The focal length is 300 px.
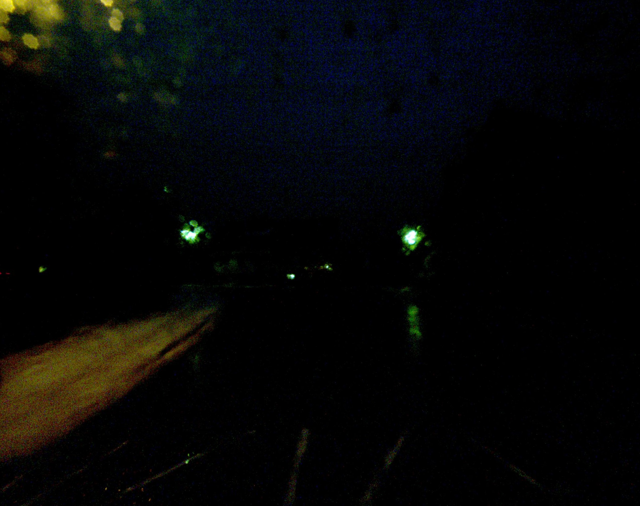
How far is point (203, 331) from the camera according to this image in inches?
339

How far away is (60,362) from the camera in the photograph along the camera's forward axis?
4992 mm

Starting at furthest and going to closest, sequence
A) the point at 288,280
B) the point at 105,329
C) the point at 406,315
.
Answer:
the point at 288,280, the point at 406,315, the point at 105,329

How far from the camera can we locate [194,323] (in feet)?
30.3

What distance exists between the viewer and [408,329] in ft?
26.9

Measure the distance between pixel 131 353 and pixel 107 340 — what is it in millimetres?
1269

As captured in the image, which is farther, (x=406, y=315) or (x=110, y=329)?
(x=406, y=315)

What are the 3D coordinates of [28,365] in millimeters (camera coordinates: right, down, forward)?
(-5051, 1939, 4818)

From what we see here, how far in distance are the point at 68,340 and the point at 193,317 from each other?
14.3 ft

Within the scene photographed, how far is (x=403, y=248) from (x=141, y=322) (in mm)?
54721

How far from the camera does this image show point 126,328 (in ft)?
26.1

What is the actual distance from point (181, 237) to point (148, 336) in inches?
1515

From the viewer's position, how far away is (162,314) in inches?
425

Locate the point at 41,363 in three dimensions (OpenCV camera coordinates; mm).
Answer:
(-4875, 1929, 4884)

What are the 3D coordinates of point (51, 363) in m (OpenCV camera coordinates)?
(-4.71, 1.93, 4.90)

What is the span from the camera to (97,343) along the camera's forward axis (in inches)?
243

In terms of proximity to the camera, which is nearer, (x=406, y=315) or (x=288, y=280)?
(x=406, y=315)

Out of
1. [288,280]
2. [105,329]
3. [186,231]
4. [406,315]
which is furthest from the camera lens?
[186,231]

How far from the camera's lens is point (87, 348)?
5.81m

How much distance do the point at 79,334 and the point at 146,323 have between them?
2.20 meters

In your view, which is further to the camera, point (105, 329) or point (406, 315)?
point (406, 315)

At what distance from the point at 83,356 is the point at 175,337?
207 centimetres

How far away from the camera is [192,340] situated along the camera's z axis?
735 centimetres
